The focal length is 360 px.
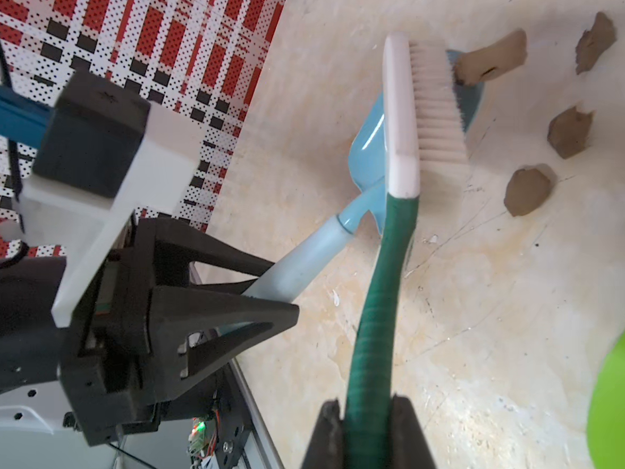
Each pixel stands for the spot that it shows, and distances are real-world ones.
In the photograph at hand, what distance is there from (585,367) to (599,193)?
0.278 ft

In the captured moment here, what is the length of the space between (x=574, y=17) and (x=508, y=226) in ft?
0.42

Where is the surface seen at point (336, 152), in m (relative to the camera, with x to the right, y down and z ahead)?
(0.029, -0.085, 0.392)

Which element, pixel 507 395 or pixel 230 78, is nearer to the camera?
pixel 507 395

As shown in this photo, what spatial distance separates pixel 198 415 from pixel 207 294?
0.33 meters

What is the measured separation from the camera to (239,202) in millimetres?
592

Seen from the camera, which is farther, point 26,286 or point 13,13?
point 13,13

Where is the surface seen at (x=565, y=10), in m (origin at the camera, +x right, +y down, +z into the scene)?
(0.162, -0.134, 0.204)

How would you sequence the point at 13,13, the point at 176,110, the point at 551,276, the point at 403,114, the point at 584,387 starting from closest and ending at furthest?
the point at 403,114 < the point at 584,387 < the point at 551,276 < the point at 13,13 < the point at 176,110

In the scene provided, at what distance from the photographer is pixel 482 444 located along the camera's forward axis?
0.655ft

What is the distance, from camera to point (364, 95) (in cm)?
37.1

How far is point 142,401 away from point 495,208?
0.23 metres

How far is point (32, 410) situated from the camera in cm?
36.9

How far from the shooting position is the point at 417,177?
11.5 centimetres

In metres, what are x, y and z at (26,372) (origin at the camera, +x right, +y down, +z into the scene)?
(-0.127, 0.058, 0.183)

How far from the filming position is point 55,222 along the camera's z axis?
0.15m

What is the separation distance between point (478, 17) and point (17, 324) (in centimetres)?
33.5

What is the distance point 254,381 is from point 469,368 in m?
0.28

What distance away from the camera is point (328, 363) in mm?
331

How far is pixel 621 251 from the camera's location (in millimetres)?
159

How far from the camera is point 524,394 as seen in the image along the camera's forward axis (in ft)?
0.61

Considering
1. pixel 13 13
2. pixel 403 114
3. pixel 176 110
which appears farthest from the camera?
pixel 176 110

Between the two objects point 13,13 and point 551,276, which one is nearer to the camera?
point 551,276
